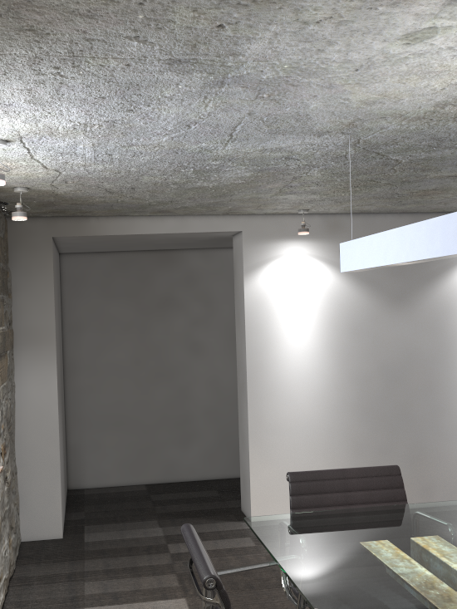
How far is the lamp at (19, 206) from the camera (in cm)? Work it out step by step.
Opposite edges: (20, 186), (19, 221)
Actual size: about 17.6 cm
Size in the image = sqrt((20 - 19)^2 + (221 - 186)^2) = 35 px
Focal length: about 740 px
Depth = focal length * actual size / size in the image = 740 * 17.6 / 35 = 372.1 cm
